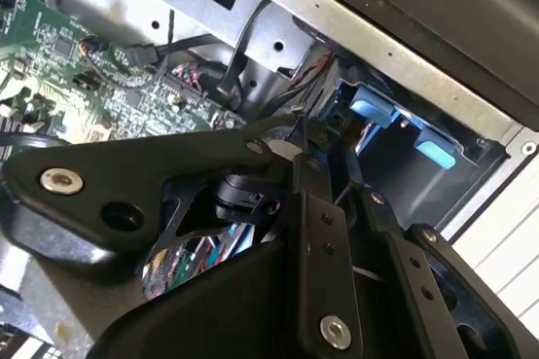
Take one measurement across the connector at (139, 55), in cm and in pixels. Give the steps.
Physical span: about 1.9 cm
Endpoints: (127, 59), (156, 51)
Span in pixels = sqrt((156 - 127)^2 + (59 - 51)^2) = 30 px
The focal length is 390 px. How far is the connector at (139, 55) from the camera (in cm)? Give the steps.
Distance = focal length * physical span / span in pixels = 390 * 1.9 / 30 = 24.7 cm
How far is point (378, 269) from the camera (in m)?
0.09
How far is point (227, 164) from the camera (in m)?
0.10
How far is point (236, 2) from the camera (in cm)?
18.6
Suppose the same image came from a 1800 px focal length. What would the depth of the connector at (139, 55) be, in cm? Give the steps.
Distance = focal length * physical span / span in pixels = 1800 * 1.9 / 30 = 114.0 cm
